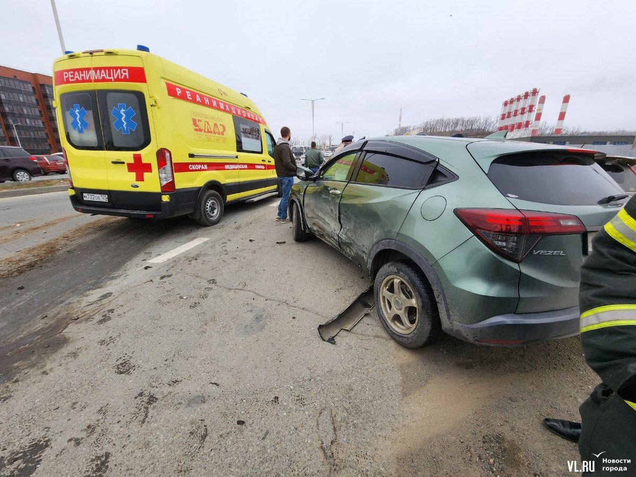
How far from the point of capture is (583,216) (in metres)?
1.63

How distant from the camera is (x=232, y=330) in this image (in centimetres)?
253

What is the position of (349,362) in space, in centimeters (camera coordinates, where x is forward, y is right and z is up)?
(217, 24, -95)

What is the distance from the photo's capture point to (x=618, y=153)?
16.5 m

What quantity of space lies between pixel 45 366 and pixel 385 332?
8.83 ft

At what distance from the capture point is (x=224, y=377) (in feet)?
6.59

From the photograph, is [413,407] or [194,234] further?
[194,234]

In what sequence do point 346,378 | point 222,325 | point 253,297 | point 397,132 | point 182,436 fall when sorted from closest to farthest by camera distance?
point 182,436
point 346,378
point 222,325
point 253,297
point 397,132

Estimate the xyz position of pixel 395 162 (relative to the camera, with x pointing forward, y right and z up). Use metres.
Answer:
(2.57, 0.70, 0.69)

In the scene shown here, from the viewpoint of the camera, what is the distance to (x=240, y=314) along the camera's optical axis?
9.05 ft

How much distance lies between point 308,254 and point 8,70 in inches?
3219

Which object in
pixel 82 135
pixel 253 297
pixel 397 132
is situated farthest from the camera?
pixel 397 132

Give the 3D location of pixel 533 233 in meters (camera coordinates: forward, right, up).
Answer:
(1.58, 1.21, 0.03)

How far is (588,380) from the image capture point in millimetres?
1992

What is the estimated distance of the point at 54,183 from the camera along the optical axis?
13062 mm

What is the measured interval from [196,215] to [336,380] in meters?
4.40

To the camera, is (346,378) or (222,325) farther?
(222,325)

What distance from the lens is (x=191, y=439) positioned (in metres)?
1.59

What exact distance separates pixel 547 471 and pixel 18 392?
3.22 m

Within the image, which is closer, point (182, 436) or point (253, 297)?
point (182, 436)

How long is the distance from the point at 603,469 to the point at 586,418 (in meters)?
0.16

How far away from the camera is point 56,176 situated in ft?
61.4

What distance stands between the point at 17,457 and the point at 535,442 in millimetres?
2815
